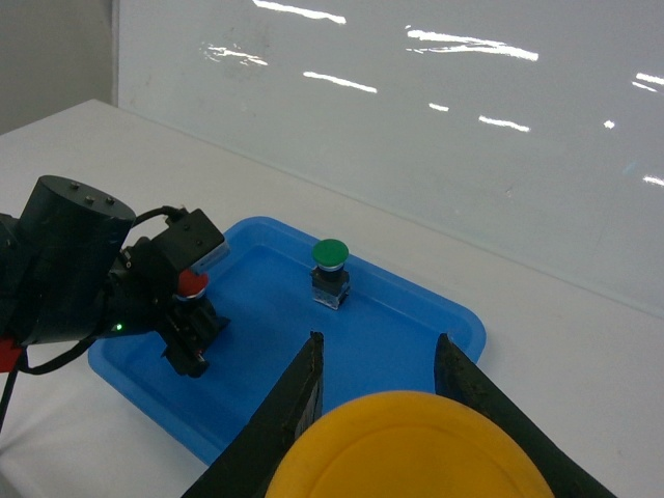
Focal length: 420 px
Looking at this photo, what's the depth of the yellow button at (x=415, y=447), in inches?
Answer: 2.4 in.
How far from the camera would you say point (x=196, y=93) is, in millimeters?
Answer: 734 mm.
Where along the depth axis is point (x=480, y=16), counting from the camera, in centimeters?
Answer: 47.0 cm.
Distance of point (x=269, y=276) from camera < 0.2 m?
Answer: Nope.
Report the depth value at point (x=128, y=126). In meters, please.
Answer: 0.781 m.
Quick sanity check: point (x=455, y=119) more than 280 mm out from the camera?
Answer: Yep.
